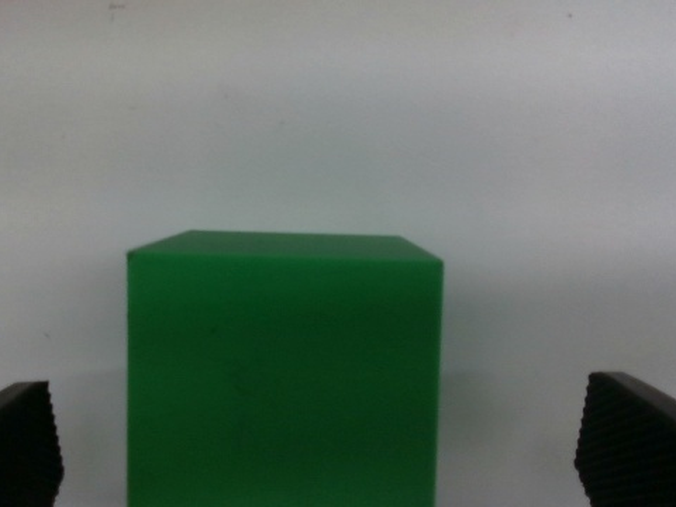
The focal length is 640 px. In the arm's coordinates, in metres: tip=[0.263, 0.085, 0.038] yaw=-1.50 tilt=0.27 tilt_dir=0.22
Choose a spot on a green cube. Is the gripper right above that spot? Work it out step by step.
Green cube: pixel (283, 368)
Where the gripper would land: (334, 421)
Error right in the image ≈ -0.008 m
Error up in the image ≈ 0.013 m
Image right, in the arm's axes = (cos(yaw), sin(yaw)) = (cos(-1.50), sin(-1.50)) = (0.071, -0.997)
Image up, in the arm's axes = (-sin(yaw), cos(yaw)) = (0.997, 0.071)
Move = error right · image right + error up · image up = -0.008 · (0.071, -0.997) + 0.013 · (0.997, 0.071) = (0.012, 0.009) m
Target = tip + move = (0.263, 0.085) + (0.012, 0.009) = (0.275, 0.094) m
Length of the move = √(0.012² + 0.009²) = 0.015 m
Lined up (within 0.02 m)? 0.015 < 0.02, so yes
